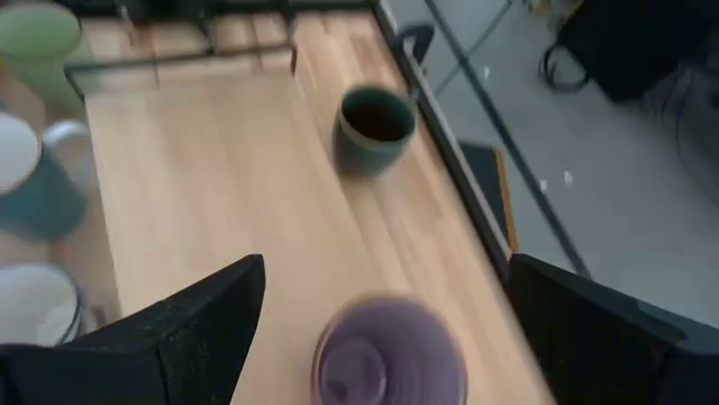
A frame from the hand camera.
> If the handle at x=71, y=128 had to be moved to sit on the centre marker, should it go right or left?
right
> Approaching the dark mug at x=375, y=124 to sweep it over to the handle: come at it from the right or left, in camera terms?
right
